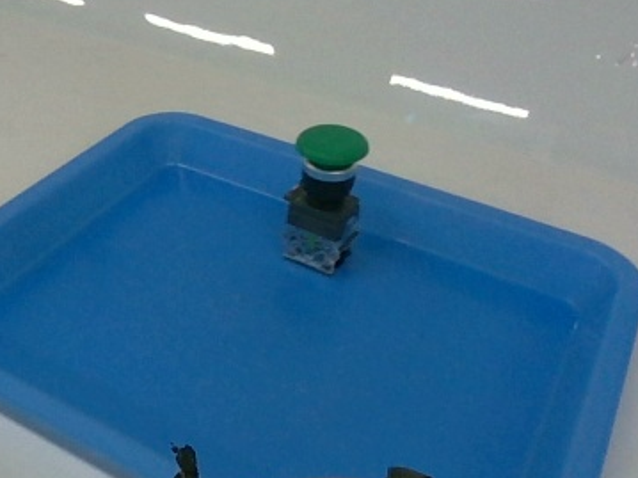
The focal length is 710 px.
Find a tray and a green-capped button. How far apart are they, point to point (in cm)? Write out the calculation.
Tray: pixel (125, 308), depth ≈ 38.6 cm
Green-capped button: pixel (329, 144), depth ≈ 36.7 cm
Difference in the image plane ≈ 13.7 cm
Depth difference = 38.6 - 36.7 = 1.9 cm
Total distance = √(difference in the image plane² + depth difference²) = √(13.7² + 1.9²) = 13.8 cm
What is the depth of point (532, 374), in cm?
35.5
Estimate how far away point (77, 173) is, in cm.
42.9
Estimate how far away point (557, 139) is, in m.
0.527
